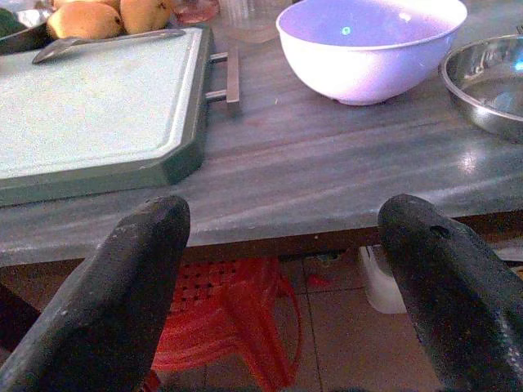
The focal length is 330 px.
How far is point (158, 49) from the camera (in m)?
0.372
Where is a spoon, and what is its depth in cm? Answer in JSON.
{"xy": [60, 45], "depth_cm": 38.4}
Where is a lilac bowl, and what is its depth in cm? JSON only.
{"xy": [360, 52], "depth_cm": 21.1}
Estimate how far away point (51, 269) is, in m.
0.215
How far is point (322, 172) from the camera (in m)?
0.224
